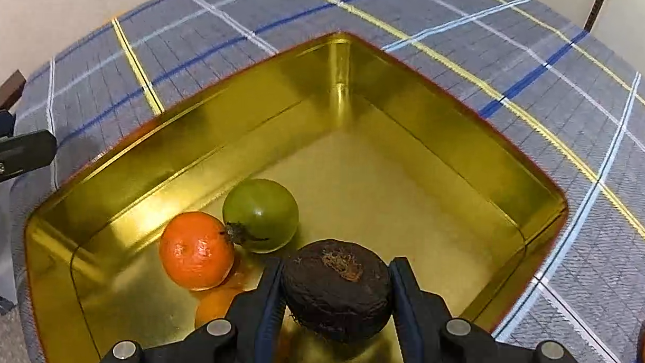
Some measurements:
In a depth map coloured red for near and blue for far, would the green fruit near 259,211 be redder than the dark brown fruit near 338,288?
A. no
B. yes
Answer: A
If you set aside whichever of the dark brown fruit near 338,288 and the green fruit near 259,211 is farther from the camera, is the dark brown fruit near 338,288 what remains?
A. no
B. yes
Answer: B
